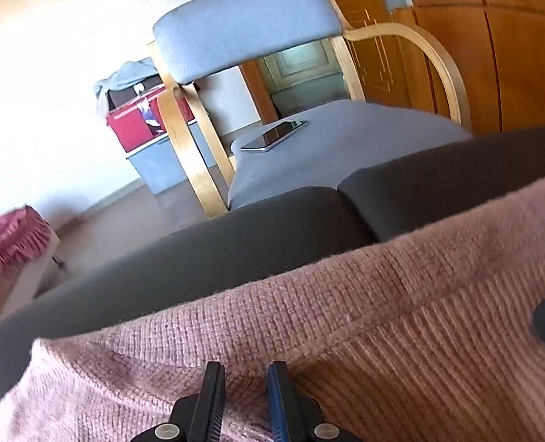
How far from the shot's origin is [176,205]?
1757 millimetres

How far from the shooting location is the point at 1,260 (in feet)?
3.54

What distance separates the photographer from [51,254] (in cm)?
155.0

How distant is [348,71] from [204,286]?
81.3 cm

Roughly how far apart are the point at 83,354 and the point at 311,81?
3.45 meters

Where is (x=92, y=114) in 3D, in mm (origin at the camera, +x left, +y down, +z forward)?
(1252, -839, 1925)

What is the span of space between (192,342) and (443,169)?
23.1 cm

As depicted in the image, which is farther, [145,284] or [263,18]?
[263,18]

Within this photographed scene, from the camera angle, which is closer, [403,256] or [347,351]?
[347,351]

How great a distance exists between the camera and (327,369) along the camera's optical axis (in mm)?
105

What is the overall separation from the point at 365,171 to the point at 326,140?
1.038 ft

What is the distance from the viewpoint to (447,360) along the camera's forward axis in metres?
0.09

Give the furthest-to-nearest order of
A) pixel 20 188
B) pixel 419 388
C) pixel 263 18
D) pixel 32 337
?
pixel 20 188 → pixel 263 18 → pixel 32 337 → pixel 419 388

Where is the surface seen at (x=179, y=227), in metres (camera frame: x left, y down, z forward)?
(0.453, 0.025, 1.507)

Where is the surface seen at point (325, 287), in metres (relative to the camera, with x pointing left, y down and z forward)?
(-0.023, 0.028, 0.131)

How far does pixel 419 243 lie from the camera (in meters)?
0.13

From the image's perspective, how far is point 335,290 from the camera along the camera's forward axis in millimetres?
128

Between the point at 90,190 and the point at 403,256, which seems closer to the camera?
the point at 403,256

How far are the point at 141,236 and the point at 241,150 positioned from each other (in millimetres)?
1144

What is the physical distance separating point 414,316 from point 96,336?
0.515ft

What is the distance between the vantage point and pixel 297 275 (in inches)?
5.48

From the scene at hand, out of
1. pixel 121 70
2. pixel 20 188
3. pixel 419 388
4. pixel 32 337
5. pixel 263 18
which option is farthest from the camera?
pixel 20 188

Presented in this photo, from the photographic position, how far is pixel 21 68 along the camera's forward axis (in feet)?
5.12
